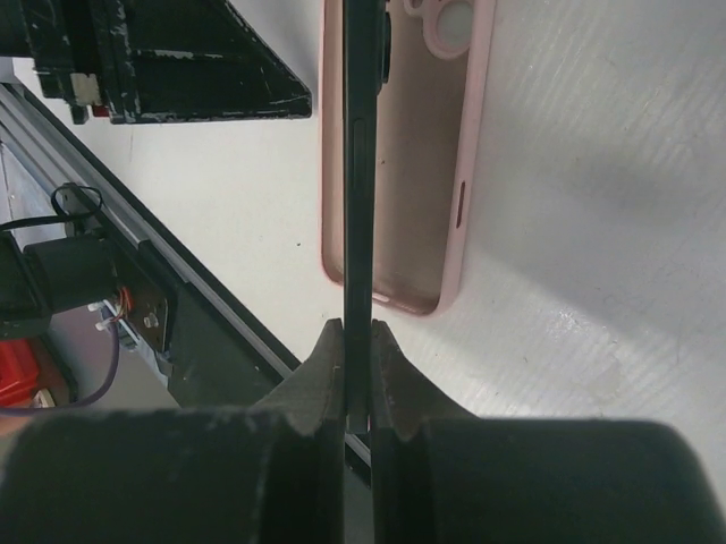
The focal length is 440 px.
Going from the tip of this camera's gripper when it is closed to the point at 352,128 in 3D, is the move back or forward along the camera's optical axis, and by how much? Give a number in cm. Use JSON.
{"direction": "back", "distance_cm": 5.2}

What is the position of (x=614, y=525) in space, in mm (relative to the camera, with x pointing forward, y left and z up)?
(29, -17, -16)

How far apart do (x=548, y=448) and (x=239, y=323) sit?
30.3 cm

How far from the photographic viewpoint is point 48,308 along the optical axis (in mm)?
350

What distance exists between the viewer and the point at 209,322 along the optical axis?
1.097 feet

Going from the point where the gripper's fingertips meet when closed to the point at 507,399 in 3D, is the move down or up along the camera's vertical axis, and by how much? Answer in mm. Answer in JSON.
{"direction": "down", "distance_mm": 35}

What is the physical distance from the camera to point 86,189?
1.384 feet

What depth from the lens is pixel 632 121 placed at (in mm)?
137

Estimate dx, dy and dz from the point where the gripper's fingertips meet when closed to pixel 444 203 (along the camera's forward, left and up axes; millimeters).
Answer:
(37, -35, 49)

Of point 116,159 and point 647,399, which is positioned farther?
point 116,159

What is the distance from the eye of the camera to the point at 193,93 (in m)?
0.172

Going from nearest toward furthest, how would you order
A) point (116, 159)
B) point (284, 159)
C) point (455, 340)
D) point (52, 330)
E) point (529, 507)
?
1. point (529, 507)
2. point (455, 340)
3. point (284, 159)
4. point (116, 159)
5. point (52, 330)

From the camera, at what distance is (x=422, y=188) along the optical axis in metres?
0.190

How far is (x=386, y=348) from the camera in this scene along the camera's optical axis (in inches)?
4.50

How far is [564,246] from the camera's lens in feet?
0.525

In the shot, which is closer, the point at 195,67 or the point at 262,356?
the point at 195,67

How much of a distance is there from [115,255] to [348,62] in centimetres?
37.0

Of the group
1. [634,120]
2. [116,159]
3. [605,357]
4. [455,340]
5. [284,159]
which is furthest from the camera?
[116,159]

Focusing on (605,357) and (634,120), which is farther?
(605,357)

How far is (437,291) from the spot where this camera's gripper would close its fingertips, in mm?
62

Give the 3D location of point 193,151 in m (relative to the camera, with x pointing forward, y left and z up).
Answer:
(0.292, 0.113, 0.084)

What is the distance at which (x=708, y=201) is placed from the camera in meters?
0.131

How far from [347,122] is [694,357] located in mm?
135

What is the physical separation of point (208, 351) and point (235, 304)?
6.0cm

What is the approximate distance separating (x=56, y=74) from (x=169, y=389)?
340mm

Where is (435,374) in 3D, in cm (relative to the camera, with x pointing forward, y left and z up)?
(21.4, -3.4, -4.7)

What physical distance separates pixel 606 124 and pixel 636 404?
0.099 m
